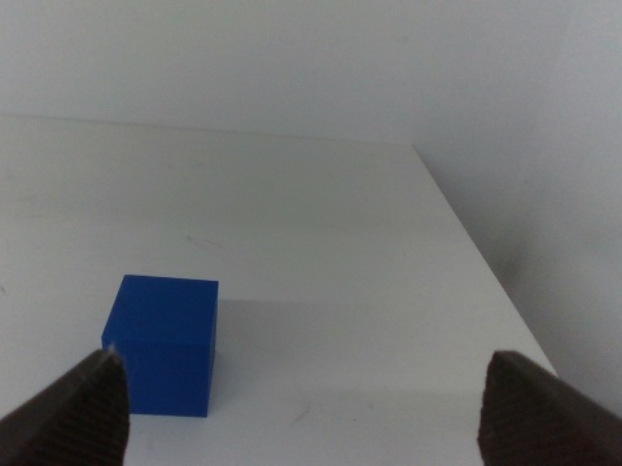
[request] Depth of the blue cube at pixel (163,346) from the viewer? Round it.
[reply] ~0.26 m
[request] Which one is more in the foreground, the spot at (171,196) or the spot at (169,357)?
[reply] the spot at (169,357)
[request] The spot at (473,306) and the spot at (399,174): which one is nearer to the camera?
[reply] the spot at (473,306)
[request] Using depth, how far is the spot at (172,294) from the blue cube at pixel (163,346)? Round it.
[reply] ~0.04 m
[request] Judging from the image, how far is the spot at (399,174) from the spot at (169,357)? Round it.
[reply] ~0.39 m
[request] Farther one, the spot at (95,401) or the spot at (604,354)?
[reply] the spot at (604,354)
[request] What's the z-distance of the spot at (172,294) from the camera? Round it.
[reply] ~0.30 m
